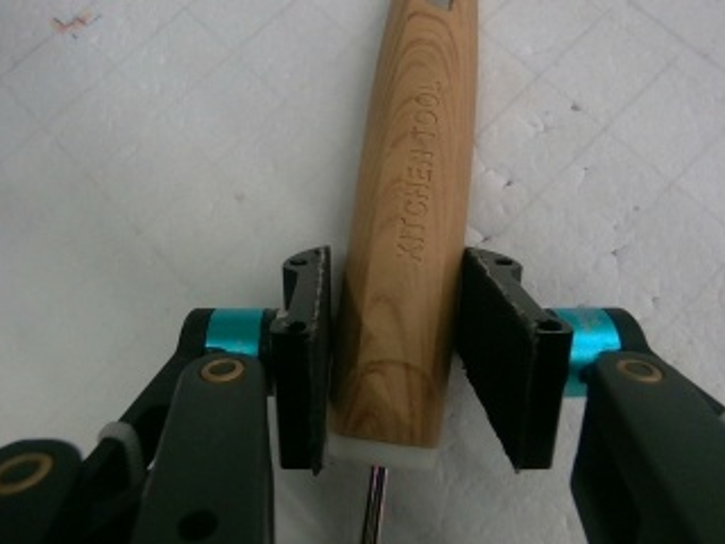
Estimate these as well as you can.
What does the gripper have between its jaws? A wood-grain kitchen tool handle
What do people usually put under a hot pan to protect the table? A trivet
Which of the handle located at <411, 227> and the spot at <306, 431> is the camera farther from? Looks like the handle located at <411, 227>.
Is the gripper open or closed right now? Its jaws are partly open, closed in around the object between them.
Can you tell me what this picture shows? Two black gripper jaws with shiny blue parts sit on either side of a wood-grain handle marked "KITCHEN TOOL", above a whitish surface with faint lines.
